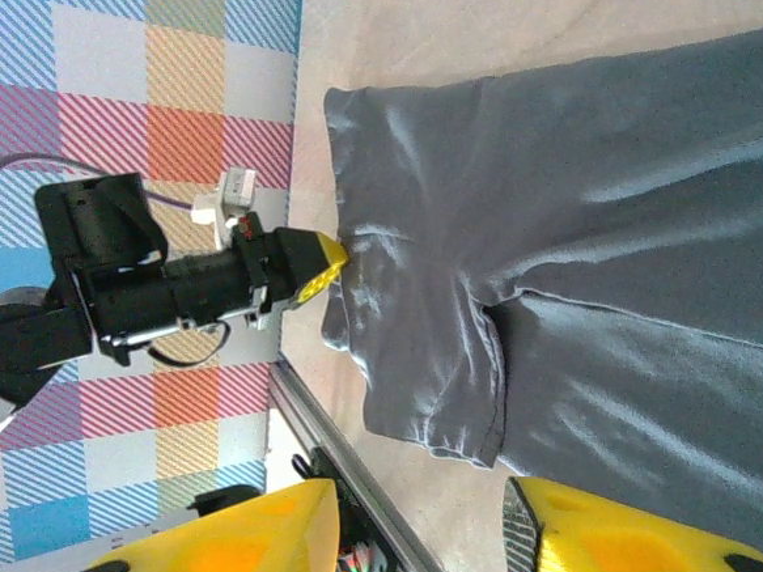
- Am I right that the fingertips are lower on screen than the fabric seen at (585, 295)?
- yes
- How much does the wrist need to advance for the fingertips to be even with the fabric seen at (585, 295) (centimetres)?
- 16.3 centimetres
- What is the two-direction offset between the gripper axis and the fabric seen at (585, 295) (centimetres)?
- right by 8.3 centimetres, down by 3.3 centimetres
